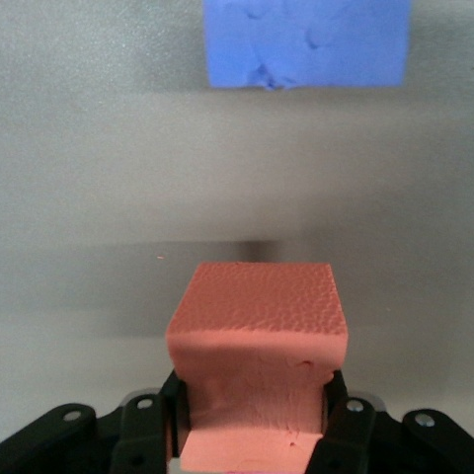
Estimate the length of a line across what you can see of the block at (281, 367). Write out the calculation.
Physical size ≈ 5.5 cm
Edges: (174, 367), (340, 367)
Size in pixels = 340 - 174 = 166 px
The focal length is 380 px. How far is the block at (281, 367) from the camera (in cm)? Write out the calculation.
Depth = focal length * physical size / size in pixels = 380 * 5.5 / 166 = 12.6 cm
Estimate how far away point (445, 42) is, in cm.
16.8
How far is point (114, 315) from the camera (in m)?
0.227
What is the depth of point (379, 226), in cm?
20.7
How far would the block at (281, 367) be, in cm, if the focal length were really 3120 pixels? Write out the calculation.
Depth = focal length * physical size / size in pixels = 3120 * 5.5 / 166 = 103.4 cm
